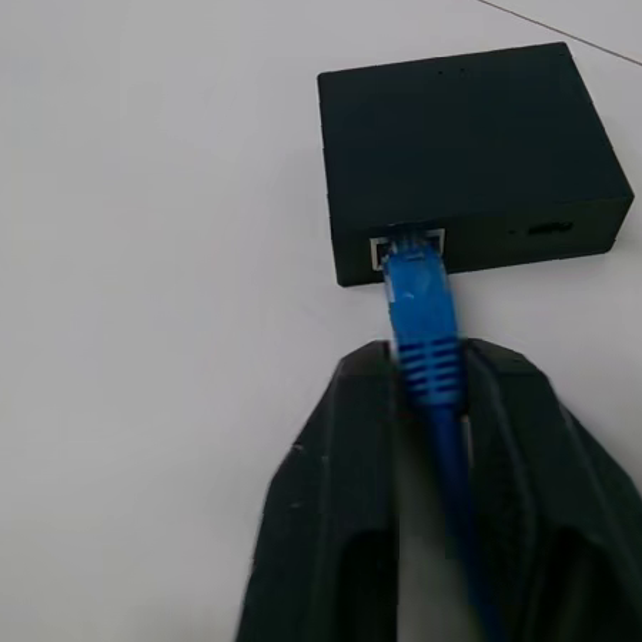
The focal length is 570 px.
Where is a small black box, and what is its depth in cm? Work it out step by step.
Pixel: (482, 150)
Edges: (327, 180), (609, 144)
Span in pixels = √((609 − 327)² + (180 − 144)²) = 284 px
True span ≈ 5.4 cm
Distance = focal length × true span / span in pixels = 570 × 5.4 / 284 = 10.8 cm
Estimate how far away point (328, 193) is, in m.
0.106
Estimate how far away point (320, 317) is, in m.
0.112
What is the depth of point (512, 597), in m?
0.066
